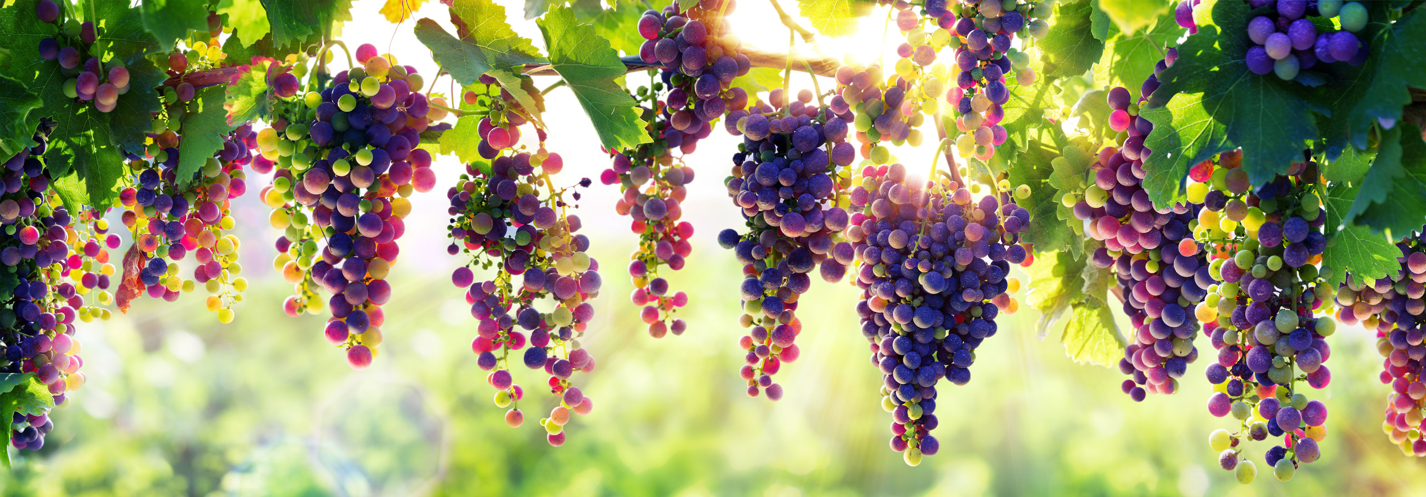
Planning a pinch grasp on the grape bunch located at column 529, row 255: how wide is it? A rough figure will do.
10cm

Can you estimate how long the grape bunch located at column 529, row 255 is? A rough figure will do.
24cm

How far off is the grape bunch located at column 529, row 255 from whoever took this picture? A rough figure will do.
61cm

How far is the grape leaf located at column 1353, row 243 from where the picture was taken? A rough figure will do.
54cm

